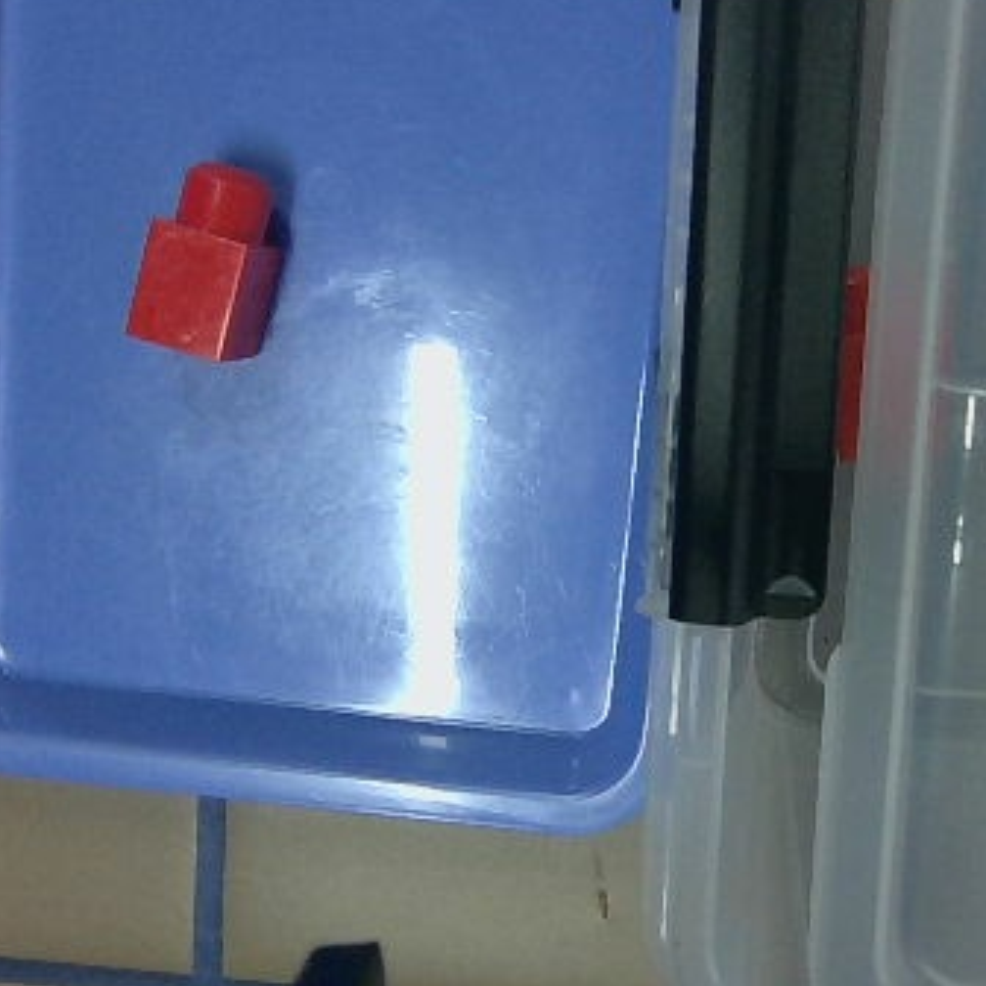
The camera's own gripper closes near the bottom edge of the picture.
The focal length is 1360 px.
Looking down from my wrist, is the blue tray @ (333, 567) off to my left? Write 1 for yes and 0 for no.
1

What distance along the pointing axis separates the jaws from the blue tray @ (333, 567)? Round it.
That'd be 30cm.

